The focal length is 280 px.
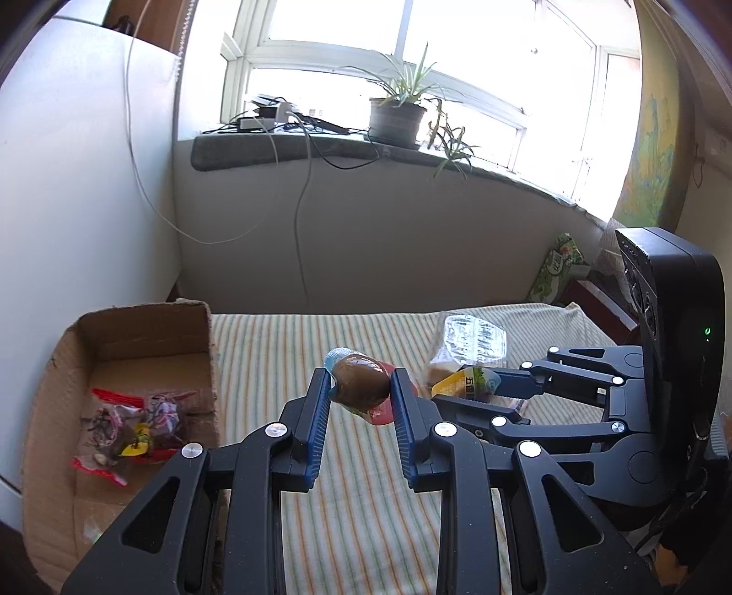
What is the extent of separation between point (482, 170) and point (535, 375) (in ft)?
2.175

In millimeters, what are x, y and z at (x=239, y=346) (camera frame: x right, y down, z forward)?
(-129, 45, 278)

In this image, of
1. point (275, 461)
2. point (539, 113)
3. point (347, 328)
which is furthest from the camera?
point (539, 113)

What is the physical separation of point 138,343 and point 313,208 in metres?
0.463

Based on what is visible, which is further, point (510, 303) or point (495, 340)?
point (510, 303)

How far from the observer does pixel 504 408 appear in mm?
122

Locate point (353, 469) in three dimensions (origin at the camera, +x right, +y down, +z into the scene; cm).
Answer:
(-0.6, 13.1, 19.5)

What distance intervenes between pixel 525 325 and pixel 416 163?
1.403ft

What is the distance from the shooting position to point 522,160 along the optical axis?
4.669 ft

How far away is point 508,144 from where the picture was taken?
1363 mm

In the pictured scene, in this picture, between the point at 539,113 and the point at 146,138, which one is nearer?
the point at 146,138

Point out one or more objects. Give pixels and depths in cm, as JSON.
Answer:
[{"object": "cardboard box", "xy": [151, 348], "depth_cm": 22.9}]

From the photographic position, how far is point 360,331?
1.080ft

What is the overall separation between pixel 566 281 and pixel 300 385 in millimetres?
1004

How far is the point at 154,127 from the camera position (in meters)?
0.327

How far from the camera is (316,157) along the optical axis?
526mm

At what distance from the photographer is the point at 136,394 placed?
192mm

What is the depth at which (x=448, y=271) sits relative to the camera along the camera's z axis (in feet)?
2.606
